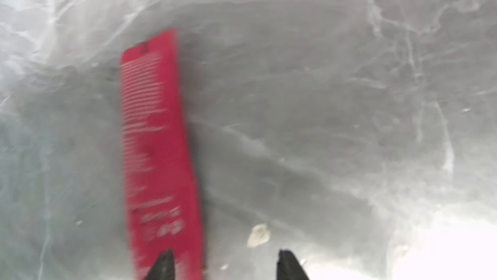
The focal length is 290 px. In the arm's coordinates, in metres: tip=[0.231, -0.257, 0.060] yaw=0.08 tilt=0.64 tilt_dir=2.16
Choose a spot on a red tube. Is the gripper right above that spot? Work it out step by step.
Red tube: at (158, 155)
Where the gripper would land: (267, 218)
Gap right in the image ≈ -0.050 m
Gap up in the image ≈ 0.029 m
Image right, in the arm's axes = (cos(yaw), sin(yaw)) = (cos(0.08), sin(0.08)) = (0.997, 0.080)
Image up, in the arm's axes = (-sin(yaw), cos(yaw)) = (-0.080, 0.997)
Move = gap right · image right + gap up · image up = -0.050 · (0.997, 0.080) + 0.029 · (-0.080, 0.997) = (-0.052, 0.025) m
New position = tip + move = (0.231, -0.257) + (-0.052, 0.025) = (0.179, -0.232) m
Distance to move = √((-0.052)² + 0.025²) = 0.058 m
Lined up (within 0.02 m)? 0.058 ≥ 0.02, so no
